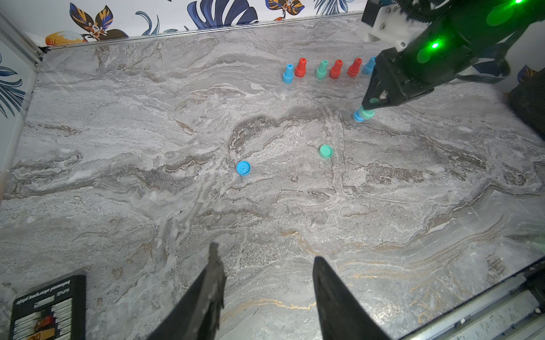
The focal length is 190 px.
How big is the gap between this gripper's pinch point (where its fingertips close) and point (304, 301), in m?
0.231

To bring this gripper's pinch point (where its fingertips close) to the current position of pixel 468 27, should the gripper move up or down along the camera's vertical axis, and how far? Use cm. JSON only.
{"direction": "up", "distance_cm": 17.6}

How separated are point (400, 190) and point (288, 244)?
235 mm

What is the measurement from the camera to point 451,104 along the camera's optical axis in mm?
475

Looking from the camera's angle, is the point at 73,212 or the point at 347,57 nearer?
the point at 73,212

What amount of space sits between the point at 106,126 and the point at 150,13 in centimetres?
32.6

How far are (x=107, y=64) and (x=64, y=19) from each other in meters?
0.149

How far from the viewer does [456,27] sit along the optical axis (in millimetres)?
200

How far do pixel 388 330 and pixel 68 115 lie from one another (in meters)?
0.655

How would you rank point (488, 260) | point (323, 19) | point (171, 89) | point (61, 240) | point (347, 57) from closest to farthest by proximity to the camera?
point (61, 240), point (488, 260), point (171, 89), point (347, 57), point (323, 19)

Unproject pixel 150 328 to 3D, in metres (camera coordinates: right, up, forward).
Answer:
(-0.152, -0.204, 0.247)

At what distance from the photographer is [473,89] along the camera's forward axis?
505mm

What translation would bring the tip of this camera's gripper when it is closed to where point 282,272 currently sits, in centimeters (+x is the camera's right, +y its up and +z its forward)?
(2.0, -10.8, 19.1)

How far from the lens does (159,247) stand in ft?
0.947

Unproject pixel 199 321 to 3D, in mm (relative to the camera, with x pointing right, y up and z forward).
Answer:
(-24, -53, 66)

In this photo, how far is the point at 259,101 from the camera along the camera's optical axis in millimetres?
436

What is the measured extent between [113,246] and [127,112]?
249 millimetres

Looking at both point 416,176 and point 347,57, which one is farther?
point 347,57

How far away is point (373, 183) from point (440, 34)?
0.751 ft

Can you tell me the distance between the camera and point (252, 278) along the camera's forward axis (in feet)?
0.919

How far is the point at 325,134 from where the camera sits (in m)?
0.408

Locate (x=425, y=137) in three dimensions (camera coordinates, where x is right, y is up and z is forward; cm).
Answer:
(34.9, 4.7, 42.3)

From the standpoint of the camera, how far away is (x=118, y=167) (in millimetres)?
341

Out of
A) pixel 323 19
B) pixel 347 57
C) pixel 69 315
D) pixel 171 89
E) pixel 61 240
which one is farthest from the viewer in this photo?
pixel 323 19

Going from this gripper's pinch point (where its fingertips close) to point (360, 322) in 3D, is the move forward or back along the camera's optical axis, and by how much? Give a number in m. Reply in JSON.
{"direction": "back", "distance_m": 0.038}

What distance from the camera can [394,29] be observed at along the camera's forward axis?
266mm
